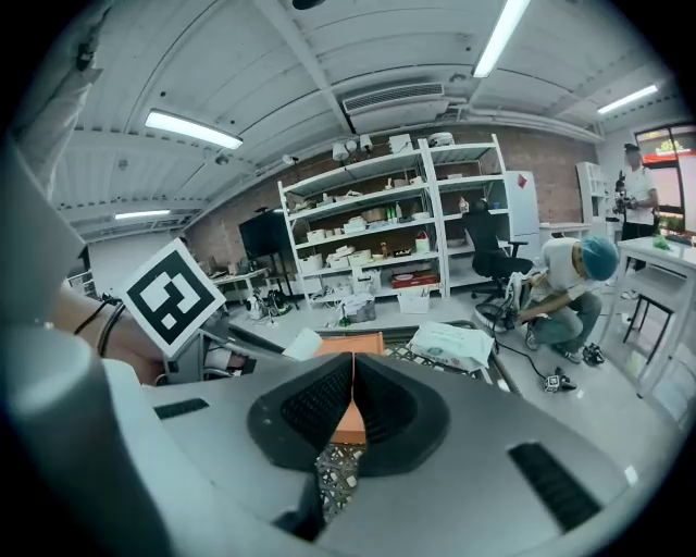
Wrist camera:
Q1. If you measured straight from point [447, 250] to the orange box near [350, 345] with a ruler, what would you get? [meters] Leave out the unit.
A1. 2.0

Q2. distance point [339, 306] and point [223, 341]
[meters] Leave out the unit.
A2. 1.8

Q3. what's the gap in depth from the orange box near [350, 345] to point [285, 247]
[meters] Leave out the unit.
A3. 2.3

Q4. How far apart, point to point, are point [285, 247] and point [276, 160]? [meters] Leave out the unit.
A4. 2.0

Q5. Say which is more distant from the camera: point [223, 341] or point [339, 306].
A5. point [339, 306]

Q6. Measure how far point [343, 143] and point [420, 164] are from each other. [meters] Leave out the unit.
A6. 1.3

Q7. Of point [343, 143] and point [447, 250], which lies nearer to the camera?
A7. point [447, 250]

